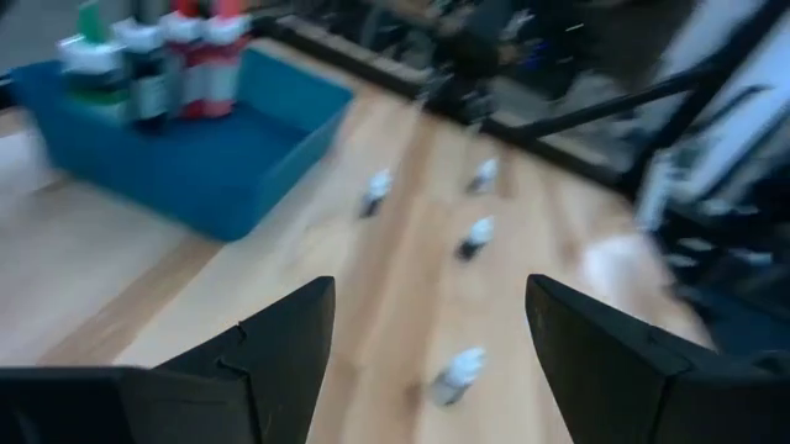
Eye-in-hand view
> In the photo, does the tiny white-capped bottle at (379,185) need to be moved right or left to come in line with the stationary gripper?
right
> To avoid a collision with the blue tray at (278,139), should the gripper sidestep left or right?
right
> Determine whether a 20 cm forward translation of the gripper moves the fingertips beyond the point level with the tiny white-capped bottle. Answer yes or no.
no
